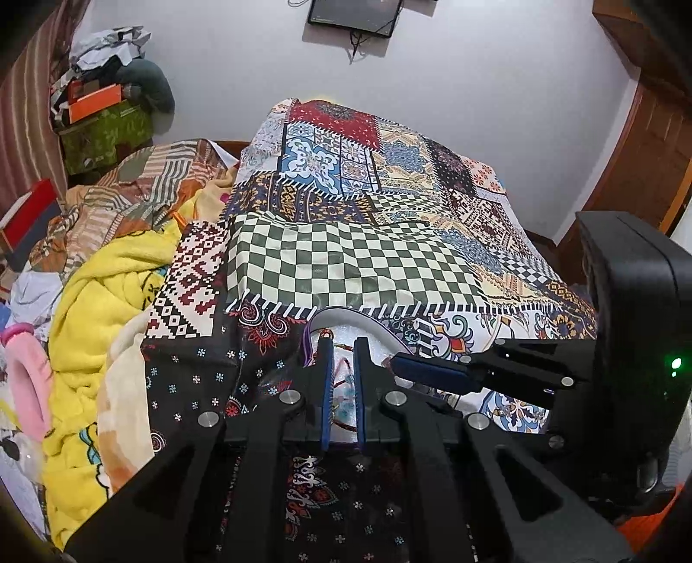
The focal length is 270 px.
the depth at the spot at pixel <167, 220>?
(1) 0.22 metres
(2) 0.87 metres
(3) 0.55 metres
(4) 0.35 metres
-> 3
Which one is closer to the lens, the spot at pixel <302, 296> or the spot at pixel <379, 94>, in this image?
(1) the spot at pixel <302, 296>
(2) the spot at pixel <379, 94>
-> 1
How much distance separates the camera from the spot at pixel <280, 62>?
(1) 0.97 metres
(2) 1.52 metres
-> 1
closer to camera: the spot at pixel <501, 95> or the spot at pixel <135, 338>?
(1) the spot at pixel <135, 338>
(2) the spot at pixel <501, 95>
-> 1
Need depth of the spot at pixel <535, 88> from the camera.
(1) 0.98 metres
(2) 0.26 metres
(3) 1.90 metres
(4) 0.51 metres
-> 1
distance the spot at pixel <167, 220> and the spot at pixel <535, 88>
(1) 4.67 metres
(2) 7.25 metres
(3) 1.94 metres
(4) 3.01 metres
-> 3
